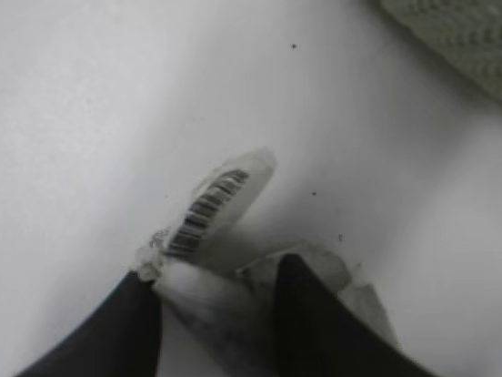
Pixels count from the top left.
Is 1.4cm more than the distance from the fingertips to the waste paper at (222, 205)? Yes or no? No
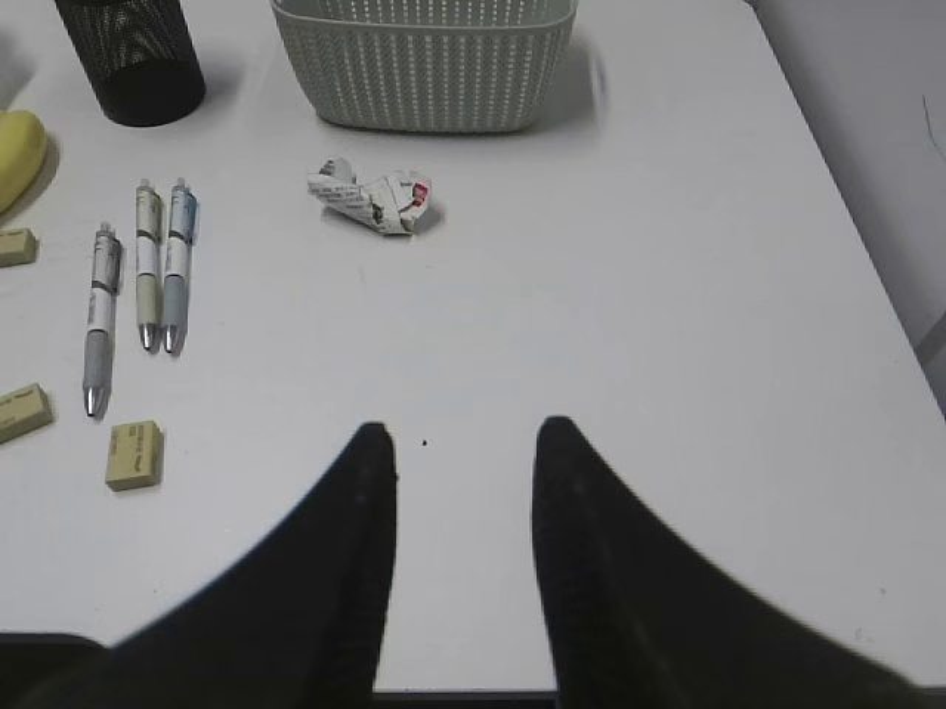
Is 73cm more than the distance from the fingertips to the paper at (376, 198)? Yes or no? Yes
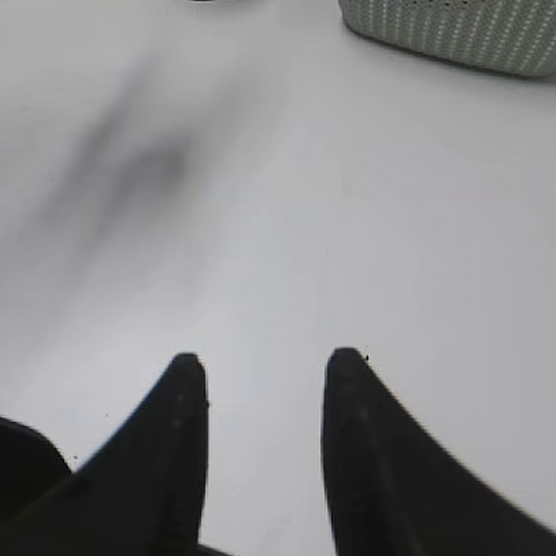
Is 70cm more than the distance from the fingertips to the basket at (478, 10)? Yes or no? Yes
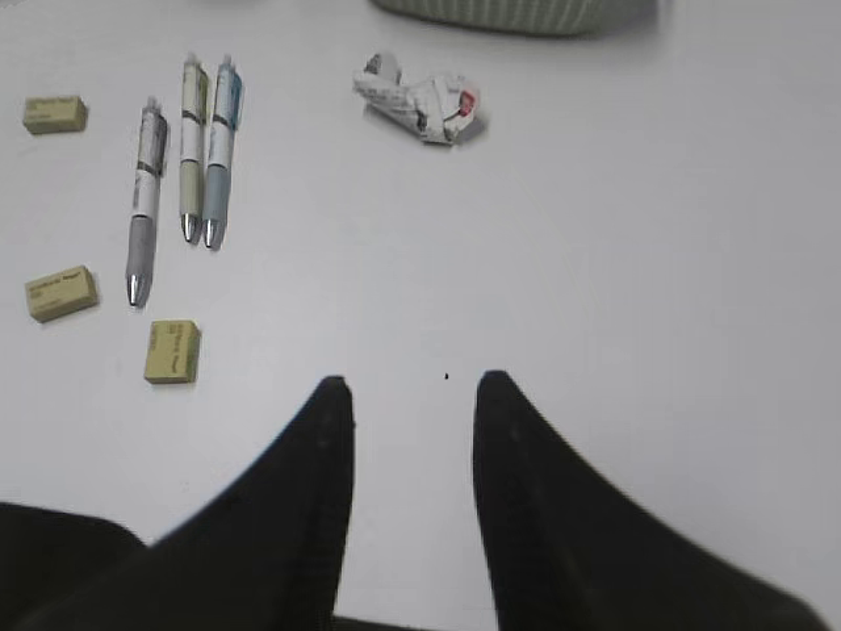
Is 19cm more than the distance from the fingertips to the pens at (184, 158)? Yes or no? No
